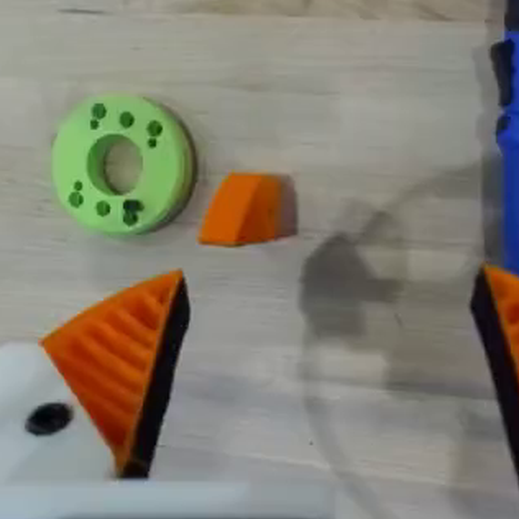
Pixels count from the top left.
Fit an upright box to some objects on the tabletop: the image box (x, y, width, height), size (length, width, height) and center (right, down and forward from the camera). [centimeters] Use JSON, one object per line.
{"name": "orange plastic piece", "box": [199, 172, 83, 74], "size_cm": [3.9, 2.3, 8.7], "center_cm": [-0.6, -2.9, 33.7]}
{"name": "green round disc", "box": [53, 95, 141, 140], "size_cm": [8.9, 8.3, 2.5], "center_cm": [-8.4, -5.9, 38.8]}

